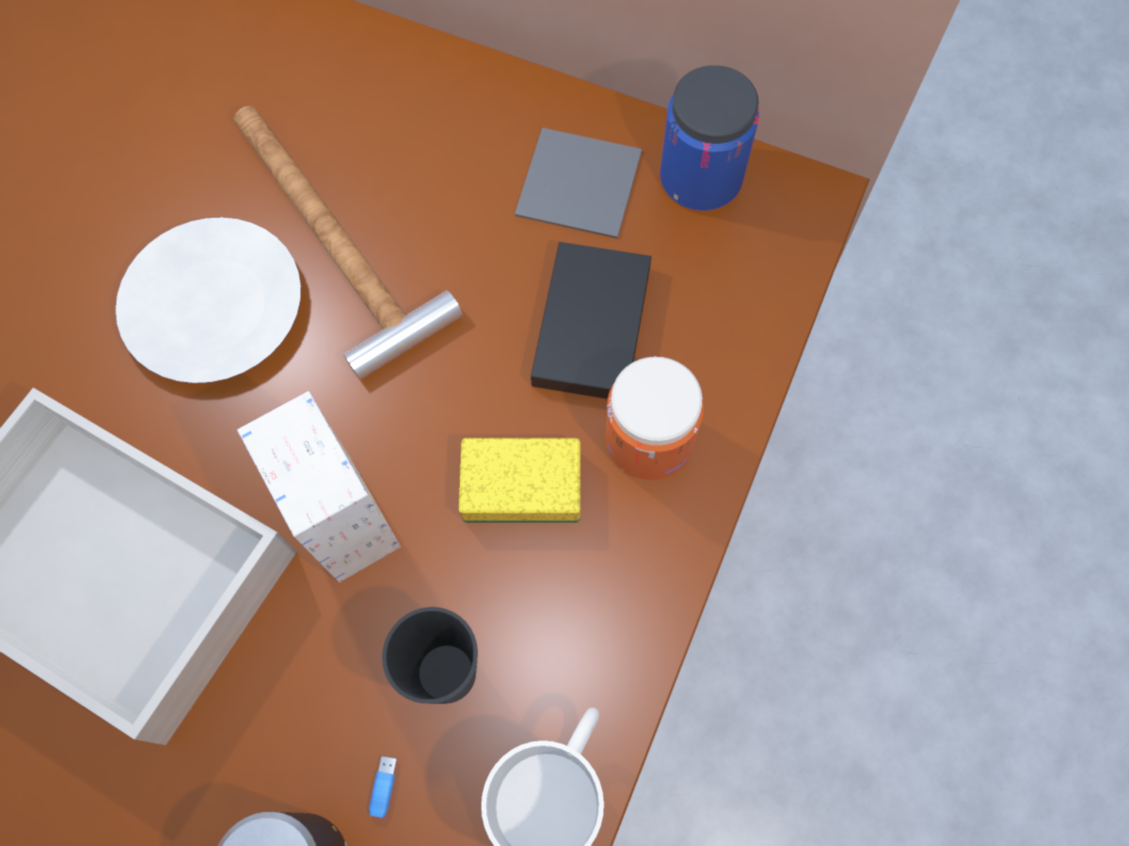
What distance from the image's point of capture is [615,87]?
1.190 meters

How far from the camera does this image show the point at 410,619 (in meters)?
0.798

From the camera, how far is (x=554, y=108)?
42.17 inches

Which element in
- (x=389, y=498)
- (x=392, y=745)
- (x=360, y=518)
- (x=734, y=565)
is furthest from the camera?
(x=734, y=565)

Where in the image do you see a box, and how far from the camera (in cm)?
[318,488], 77.2 cm

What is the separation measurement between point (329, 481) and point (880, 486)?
1021 mm

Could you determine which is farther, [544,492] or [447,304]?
[447,304]

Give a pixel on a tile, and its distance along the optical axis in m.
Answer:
[579,182], 1.036 m

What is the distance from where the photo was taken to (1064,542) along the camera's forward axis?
1541mm

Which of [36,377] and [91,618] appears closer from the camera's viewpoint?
[91,618]

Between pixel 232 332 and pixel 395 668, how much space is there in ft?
1.212

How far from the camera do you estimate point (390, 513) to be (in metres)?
0.927

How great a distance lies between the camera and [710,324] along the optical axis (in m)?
0.986

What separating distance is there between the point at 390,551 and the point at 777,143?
0.613 m

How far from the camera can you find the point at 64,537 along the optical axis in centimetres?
92.0

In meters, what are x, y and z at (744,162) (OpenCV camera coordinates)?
(0.164, -0.237, 0.974)

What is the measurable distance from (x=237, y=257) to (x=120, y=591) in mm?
324

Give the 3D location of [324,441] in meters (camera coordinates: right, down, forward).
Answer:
(-0.176, 0.013, 0.784)

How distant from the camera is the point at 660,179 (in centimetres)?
103.2
